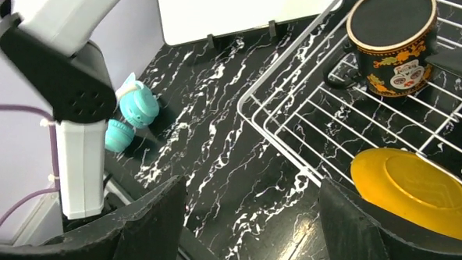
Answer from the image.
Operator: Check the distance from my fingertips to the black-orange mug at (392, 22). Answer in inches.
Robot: about 12.8 inches
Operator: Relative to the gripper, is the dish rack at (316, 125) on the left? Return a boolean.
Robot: false
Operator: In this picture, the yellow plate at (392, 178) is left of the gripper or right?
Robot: right
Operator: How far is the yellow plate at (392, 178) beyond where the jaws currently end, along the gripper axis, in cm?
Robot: about 9.8 centimetres
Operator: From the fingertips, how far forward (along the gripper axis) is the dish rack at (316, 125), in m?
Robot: about 0.273 metres
